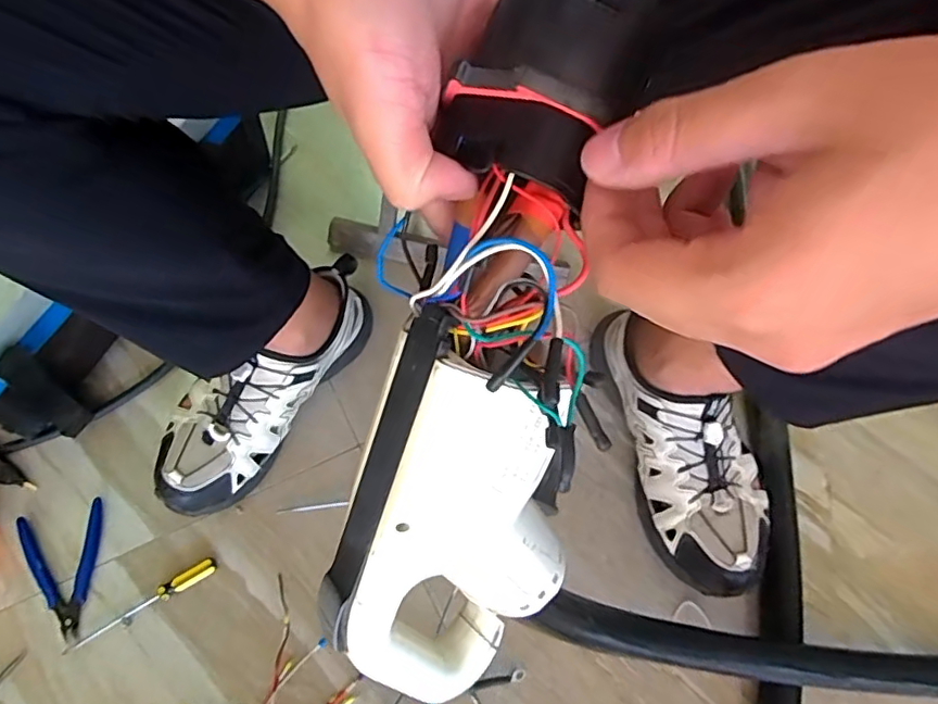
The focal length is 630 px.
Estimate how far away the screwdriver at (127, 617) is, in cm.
56.7
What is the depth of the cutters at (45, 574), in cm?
57.6
